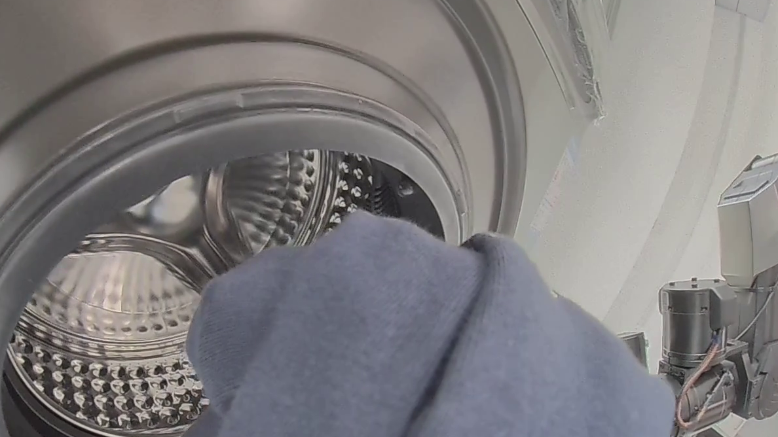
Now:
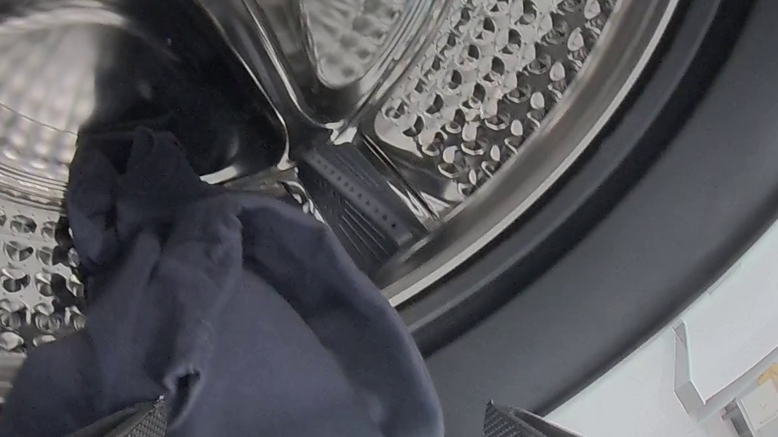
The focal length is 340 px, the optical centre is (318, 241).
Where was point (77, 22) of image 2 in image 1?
[123, 256]
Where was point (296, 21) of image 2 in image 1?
[240, 244]
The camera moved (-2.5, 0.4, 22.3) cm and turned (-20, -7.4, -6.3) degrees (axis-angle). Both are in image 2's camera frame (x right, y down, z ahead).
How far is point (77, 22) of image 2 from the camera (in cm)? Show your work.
In image 1: (123, 256)
Lens distortion: too large to triangulate
Depth by eye: about 17.3 cm
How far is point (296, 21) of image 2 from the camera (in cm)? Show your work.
In image 1: (240, 244)
Lens distortion: too large to triangulate
Depth by eye: about 24.1 cm
